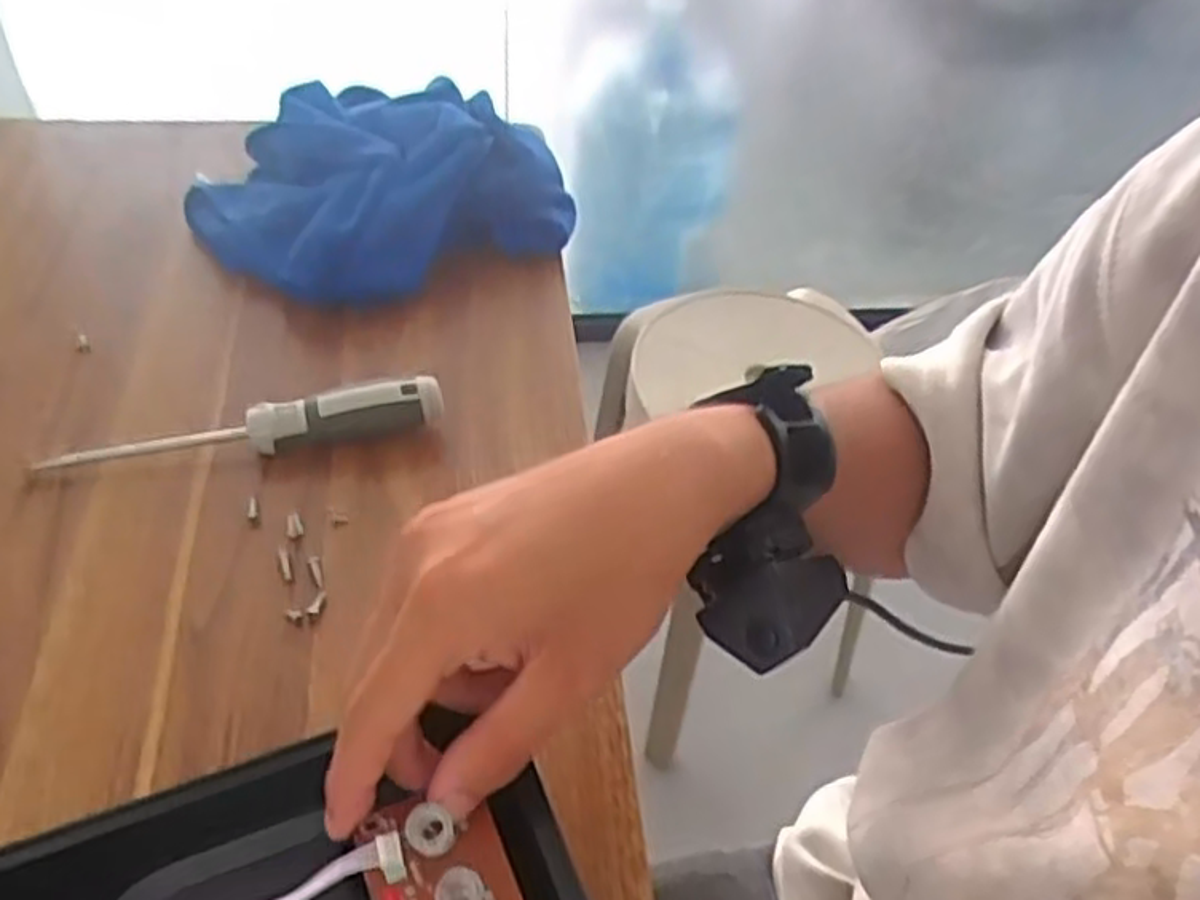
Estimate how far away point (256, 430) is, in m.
0.455
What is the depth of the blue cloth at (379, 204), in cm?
59.1
